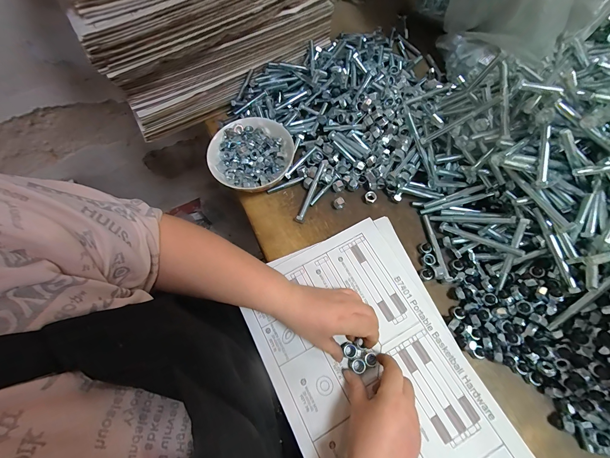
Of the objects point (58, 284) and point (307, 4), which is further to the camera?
point (307, 4)

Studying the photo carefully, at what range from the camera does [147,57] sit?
388 mm

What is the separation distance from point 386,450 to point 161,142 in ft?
2.882

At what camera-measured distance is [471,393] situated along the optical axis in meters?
0.324

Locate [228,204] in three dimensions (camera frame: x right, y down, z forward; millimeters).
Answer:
(-314, -103, 1114)

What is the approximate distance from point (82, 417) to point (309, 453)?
258 millimetres

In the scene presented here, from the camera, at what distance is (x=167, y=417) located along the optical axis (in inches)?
6.64

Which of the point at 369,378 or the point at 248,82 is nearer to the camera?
the point at 369,378

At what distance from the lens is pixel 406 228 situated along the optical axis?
0.420 metres

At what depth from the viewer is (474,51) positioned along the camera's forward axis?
0.486 meters

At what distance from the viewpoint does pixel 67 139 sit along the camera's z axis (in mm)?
685

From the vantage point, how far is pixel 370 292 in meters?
0.374

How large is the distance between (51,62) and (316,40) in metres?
0.526

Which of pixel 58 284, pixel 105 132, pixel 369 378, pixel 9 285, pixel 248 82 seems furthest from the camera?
pixel 105 132

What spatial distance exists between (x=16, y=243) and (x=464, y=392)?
17.16 inches

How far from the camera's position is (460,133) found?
38.3 cm

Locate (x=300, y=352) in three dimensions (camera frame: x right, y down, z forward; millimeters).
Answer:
(-5, 158, 347)

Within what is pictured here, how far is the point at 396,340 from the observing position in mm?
350

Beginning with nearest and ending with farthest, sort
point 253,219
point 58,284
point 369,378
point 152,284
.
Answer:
point 58,284
point 152,284
point 369,378
point 253,219

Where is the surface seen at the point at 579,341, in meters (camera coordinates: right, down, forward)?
(0.312, 0.128, 0.308)

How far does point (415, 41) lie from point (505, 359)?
701 mm

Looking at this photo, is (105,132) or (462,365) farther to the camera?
(105,132)

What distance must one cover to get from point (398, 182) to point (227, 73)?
0.352m
